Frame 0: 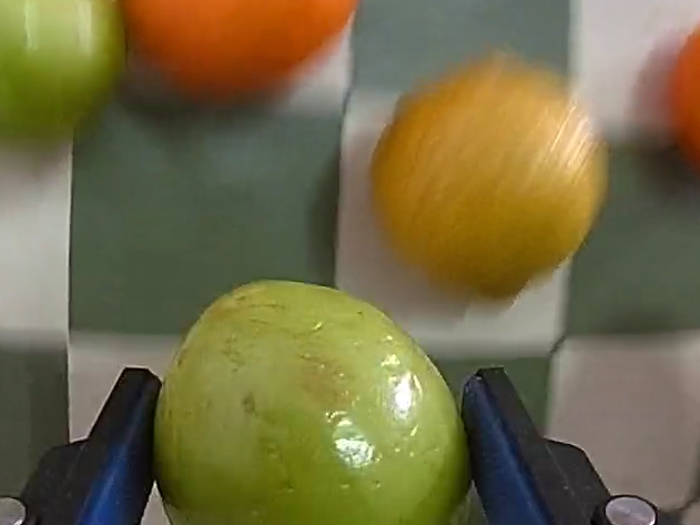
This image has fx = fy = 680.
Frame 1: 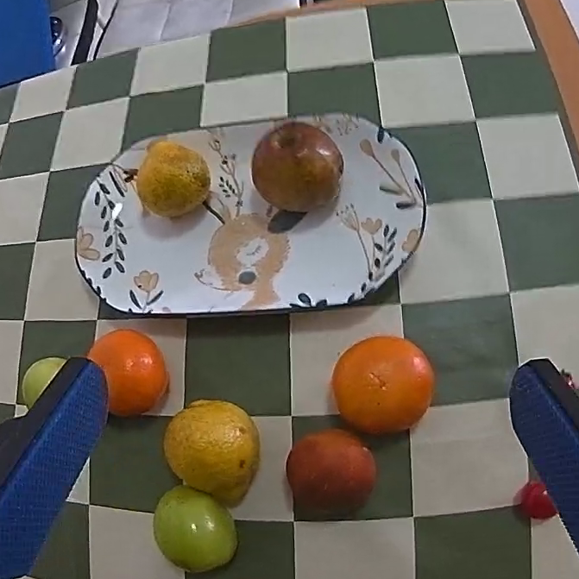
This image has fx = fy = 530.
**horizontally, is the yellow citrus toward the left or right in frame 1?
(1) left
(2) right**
1

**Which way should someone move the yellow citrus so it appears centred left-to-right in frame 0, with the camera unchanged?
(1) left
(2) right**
1

